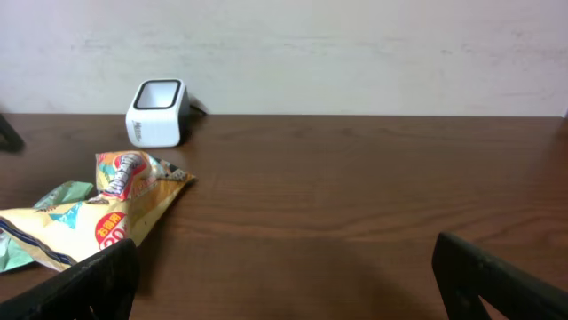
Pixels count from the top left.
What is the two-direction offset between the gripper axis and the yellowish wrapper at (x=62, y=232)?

left by 17.5 cm / down by 7.6 cm

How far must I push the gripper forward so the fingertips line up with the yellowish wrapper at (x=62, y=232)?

10.9 cm

